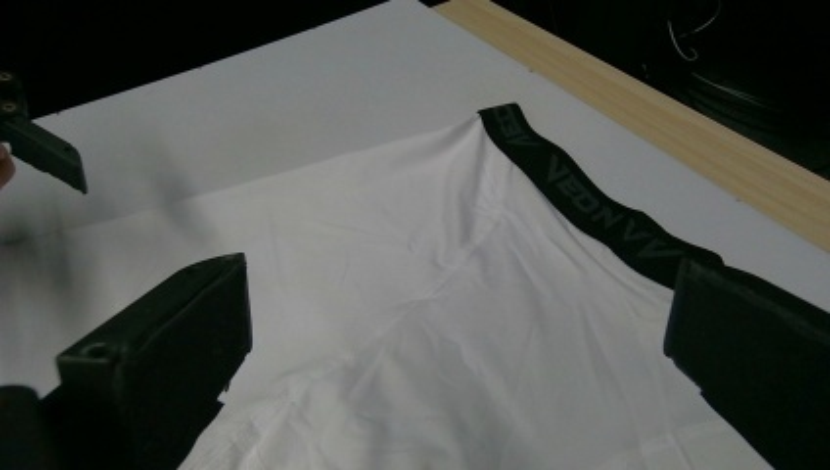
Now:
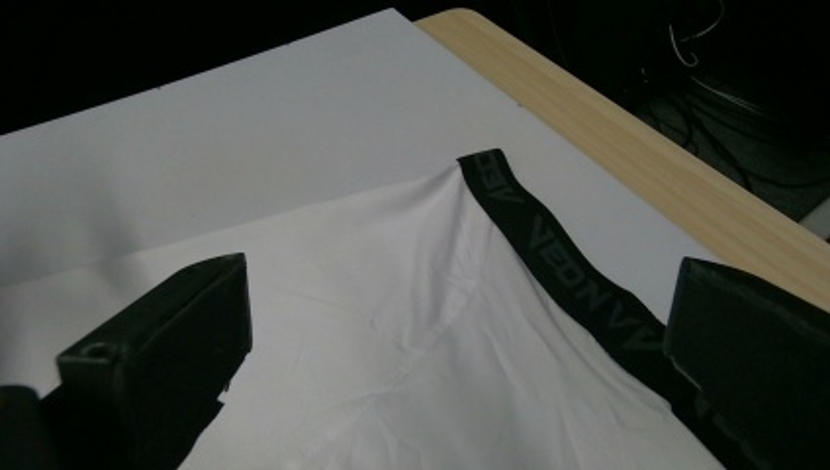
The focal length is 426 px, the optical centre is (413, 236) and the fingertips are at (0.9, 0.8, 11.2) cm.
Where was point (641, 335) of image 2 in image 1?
[653, 246]
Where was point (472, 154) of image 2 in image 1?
[492, 107]
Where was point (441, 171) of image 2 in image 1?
[463, 122]
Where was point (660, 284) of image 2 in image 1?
[670, 208]
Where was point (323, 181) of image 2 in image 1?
[355, 135]
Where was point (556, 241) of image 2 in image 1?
[572, 176]
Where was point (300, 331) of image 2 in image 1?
[344, 255]
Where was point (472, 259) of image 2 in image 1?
[496, 193]
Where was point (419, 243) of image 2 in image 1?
[447, 182]
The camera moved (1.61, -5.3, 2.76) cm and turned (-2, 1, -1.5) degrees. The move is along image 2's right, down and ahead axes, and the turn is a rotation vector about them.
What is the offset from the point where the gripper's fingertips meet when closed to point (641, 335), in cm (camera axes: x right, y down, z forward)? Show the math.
Match in image 1: (653, 246)
Lens distortion: small
Without the rotation = (653, 246) rotated by (2, -1, 1.5) degrees = (643, 237)
Shift in y = 237 − 335 = -98 px
Pixels from centre = 237 − 236 = 1 px
Depth = (focal length × move down − pixels from centre × move ahead) / shift = (426 × (-5.3) − 1 × 2.76) / (-98) = (-2257.8 − 2.76) / (-98) = -2260.56 / (-98) = 23.1 cm
Right of the camera = (x − centre x) × depth / focal length = (641 − 413) × 23.1 / 426 = 12.4 cm
Down from the camera = (y − centre y) × depth / focal length = (335 − 236) × 23.1 / 426 = 5.4 cm
From the fingertips = (right, down, depth) − fingertips = (12.4, 5.4, 23.1) − (0.9, 0.8, 11.2) = (11.5, 4.6, 11.9) cm
Between the fingers? no
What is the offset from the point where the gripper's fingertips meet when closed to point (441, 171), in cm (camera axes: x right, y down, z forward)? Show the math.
Match in image 1: (463, 122)
Lens distortion: small
Without the rotation = (463, 122) rotated by (2, -1, 1.5) degrees = (459, 107)
Shift in y = 107 − 171 = -64 px
Pixels from centre = 107 − 236 = -129 px
Depth = (focal length × move down − pixels from centre × move ahead) / shift = (426 × (-5.3) − (-129) × 2.76) / (-64) = (-2257.8 − (-356.04)) / (-64) = -1901.76 / (-64) = 29.7 cm
Right of the camera = (x − centre x) × depth / focal length = (441 − 413) × 29.7 / 426 = 2.0 cm
Down from the camera = (y − centre y) × depth / focal length = (171 − 236) × 29.7 / 426 = -4.5 cm
From the fingertips = (right, down, depth) − fingertips = (2.0, -4.5, 29.7) − (0.9, 0.8, 11.2) = (1.1, -5.3, 18.5) cm
Between the fingers? no
